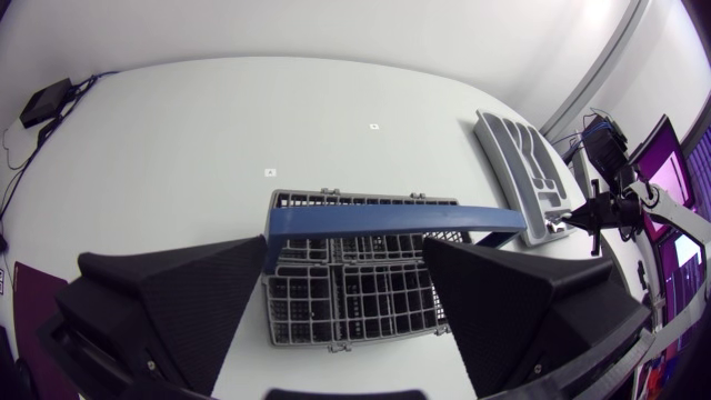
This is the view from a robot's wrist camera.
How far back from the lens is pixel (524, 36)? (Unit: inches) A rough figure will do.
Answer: Somewhere near 24 in.
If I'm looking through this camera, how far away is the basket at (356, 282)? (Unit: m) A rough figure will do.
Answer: 0.21 m, roughly.
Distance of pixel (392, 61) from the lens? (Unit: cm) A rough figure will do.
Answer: The depth is 69 cm.
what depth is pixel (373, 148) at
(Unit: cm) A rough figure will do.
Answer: Roughly 47 cm.
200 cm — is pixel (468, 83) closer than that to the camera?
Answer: yes
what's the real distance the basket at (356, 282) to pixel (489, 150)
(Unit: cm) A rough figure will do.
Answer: roughly 50 cm
